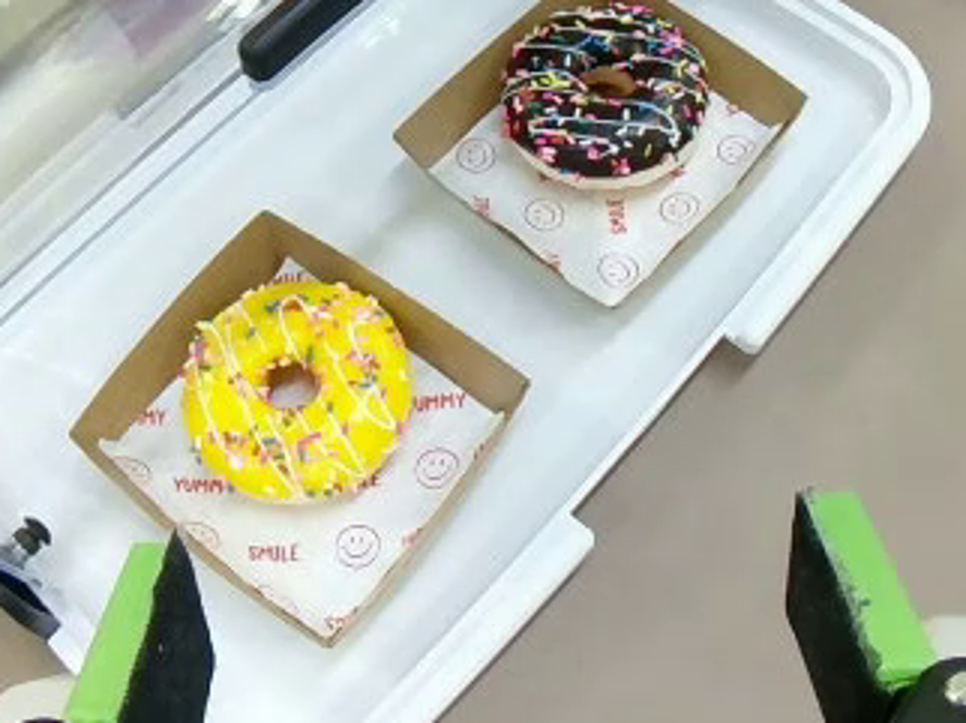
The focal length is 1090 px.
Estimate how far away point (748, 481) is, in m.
0.427
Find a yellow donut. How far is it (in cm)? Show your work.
Location: (322, 340)
Edge pixels: (184, 393), (412, 393)
Apparent size = 412 - 184 = 228 px
Real size ~ 9.2 cm
Distance = focal length * real size / apparent size = 1090 * 9.2 / 228 = 44.0 cm
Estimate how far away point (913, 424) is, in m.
0.433
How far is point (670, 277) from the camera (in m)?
0.465
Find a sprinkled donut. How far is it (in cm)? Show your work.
Location: (607, 88)
Edge pixels: (502, 94), (706, 94)
Apparent size = 706 - 502 = 204 px
Real size ~ 9.1 cm
Distance = focal length * real size / apparent size = 1090 * 9.1 / 204 = 48.6 cm
